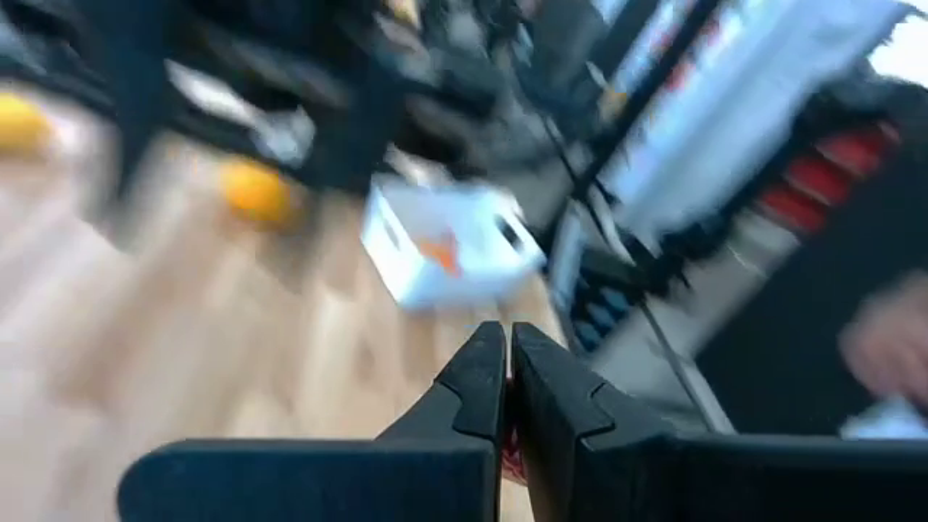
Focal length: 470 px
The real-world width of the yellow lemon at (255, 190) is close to 7.8 centimetres.
